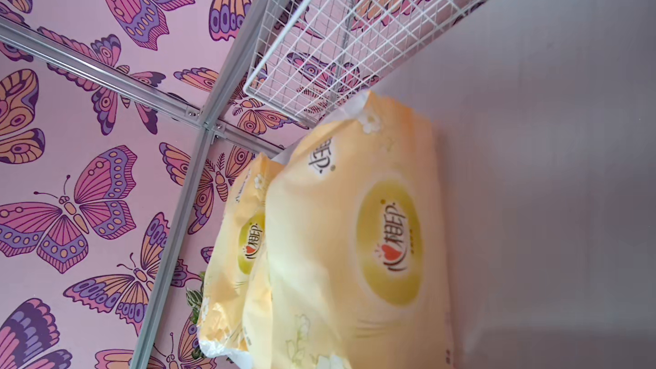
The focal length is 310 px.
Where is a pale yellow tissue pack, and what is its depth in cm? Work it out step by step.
Location: (238, 242)
Edge pixels: (222, 355), (253, 159)
Span in pixels = √((253 - 222)² + (355 - 159)²) = 198 px
True span ≈ 12.8 cm
Depth = focal length · true span / span in pixels = 310 · 12.8 / 198 = 20.0 cm
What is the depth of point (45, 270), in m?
0.59
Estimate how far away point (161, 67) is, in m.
0.60
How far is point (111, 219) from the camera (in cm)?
65.1
